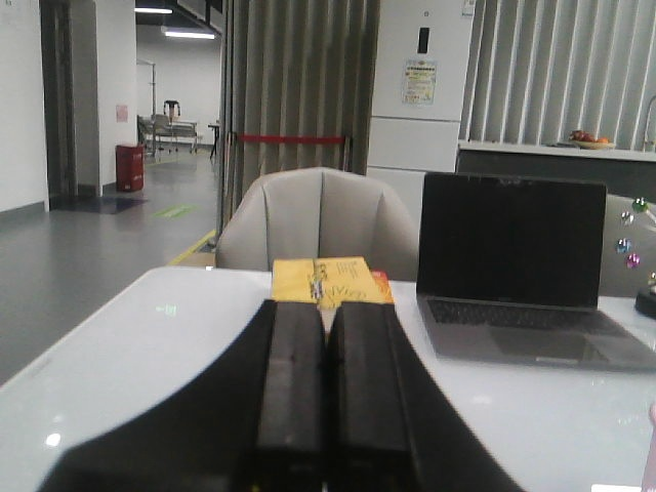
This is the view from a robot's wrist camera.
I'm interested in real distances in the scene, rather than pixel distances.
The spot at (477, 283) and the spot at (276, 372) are 80 centimetres apart.
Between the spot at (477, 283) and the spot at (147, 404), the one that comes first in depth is the spot at (147, 404).
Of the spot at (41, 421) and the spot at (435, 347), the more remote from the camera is the spot at (435, 347).
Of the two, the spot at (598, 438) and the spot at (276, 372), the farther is the spot at (598, 438).
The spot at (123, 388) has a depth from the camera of 54 centimetres.
